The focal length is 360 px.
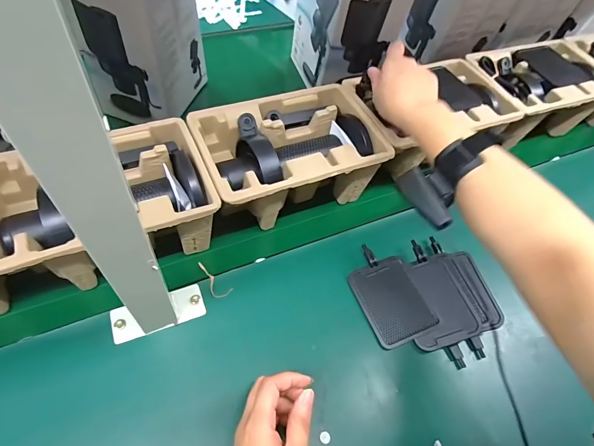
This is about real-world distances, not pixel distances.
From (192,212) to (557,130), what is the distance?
0.69m

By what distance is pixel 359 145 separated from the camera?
46.6cm

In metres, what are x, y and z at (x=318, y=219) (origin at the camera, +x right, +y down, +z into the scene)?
(0.030, -0.005, 0.520)

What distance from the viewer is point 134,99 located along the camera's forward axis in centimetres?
51.1

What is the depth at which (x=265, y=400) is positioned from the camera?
0.984ft

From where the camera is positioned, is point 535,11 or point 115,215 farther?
point 535,11

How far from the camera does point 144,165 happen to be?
1.320ft

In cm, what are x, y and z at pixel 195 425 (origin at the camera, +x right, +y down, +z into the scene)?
(-10.2, 20.1, 34.7)

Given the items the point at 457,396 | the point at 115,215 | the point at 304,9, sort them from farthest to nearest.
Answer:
1. the point at 304,9
2. the point at 457,396
3. the point at 115,215

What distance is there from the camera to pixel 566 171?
27.90 inches

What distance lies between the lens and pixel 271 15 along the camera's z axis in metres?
0.78

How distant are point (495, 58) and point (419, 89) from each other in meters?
0.30

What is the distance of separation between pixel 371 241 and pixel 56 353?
1.303 ft

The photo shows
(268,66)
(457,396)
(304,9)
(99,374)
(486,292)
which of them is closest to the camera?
(99,374)

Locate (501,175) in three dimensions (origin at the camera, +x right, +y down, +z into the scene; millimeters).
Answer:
(188, -44, 344)

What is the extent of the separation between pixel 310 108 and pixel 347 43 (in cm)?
14.6

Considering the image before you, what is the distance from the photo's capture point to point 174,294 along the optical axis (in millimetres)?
404

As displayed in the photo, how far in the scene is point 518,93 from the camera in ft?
1.85

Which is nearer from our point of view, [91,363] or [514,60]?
[91,363]

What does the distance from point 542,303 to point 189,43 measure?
1.787 ft

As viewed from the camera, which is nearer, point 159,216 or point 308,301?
point 159,216

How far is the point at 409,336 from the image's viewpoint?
0.42 metres

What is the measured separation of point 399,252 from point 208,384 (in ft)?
0.95
